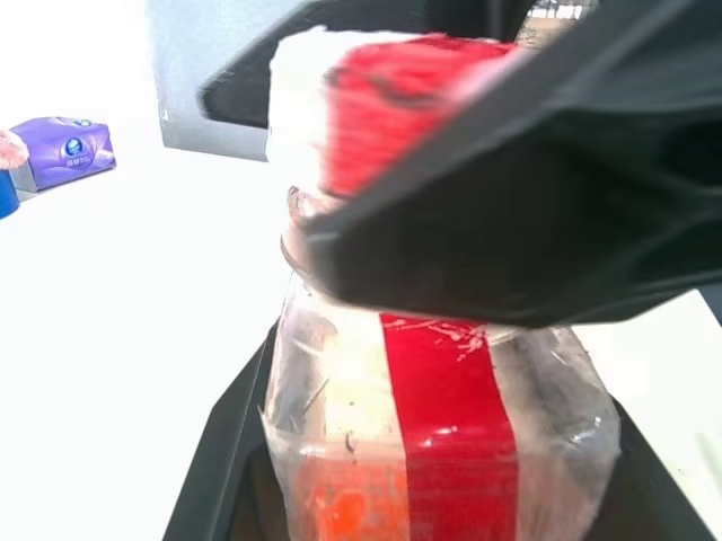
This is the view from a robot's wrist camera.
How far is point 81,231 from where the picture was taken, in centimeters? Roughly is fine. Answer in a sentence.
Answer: Measured from the camera, point 81,231 is 42 centimeters away.
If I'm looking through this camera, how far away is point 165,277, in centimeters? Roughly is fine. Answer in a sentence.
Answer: Point 165,277 appears at a camera distance of 35 centimeters.
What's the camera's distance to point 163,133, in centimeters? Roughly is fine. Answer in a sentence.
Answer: The camera sees point 163,133 at a depth of 78 centimeters.
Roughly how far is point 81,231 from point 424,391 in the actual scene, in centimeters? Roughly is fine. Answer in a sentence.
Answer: The estimated distance from point 424,391 to point 81,231 is 45 centimeters.
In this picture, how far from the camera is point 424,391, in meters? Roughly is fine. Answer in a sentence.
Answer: The depth of point 424,391 is 0.06 meters.
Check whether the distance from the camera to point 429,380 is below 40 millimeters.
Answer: no
